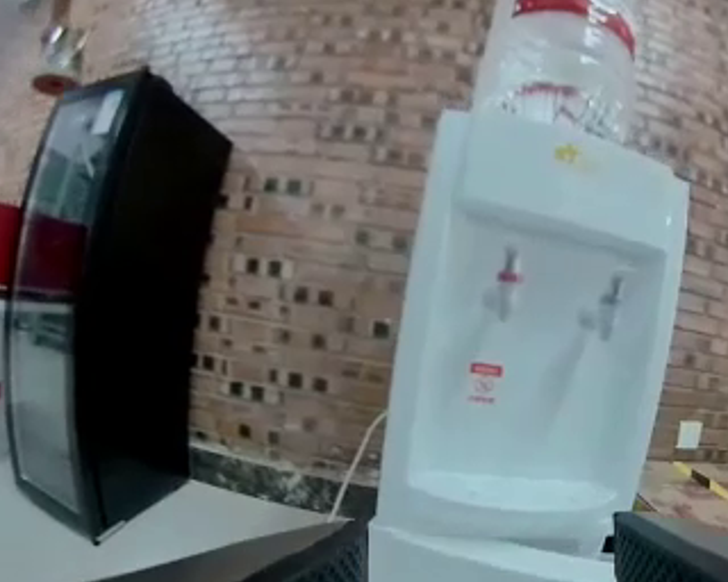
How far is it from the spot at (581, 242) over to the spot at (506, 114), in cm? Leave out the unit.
15.5

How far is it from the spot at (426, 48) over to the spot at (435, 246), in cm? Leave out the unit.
98.9

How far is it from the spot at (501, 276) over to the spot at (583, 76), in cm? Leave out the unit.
32.6

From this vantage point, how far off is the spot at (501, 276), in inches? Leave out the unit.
11.8

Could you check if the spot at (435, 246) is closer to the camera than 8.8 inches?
no

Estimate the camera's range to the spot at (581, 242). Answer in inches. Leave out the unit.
11.8

